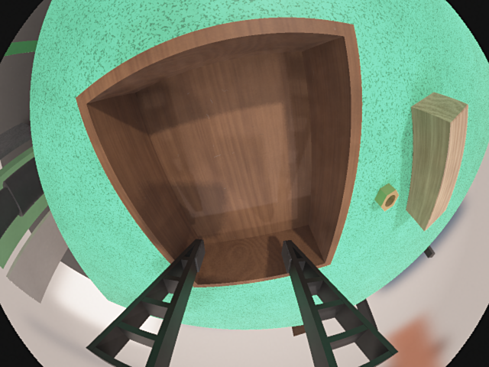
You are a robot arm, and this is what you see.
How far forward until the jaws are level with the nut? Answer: about 1.9 centimetres
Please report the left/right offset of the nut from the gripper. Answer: 14.7 centimetres to the right
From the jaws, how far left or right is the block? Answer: 18.5 centimetres to the right
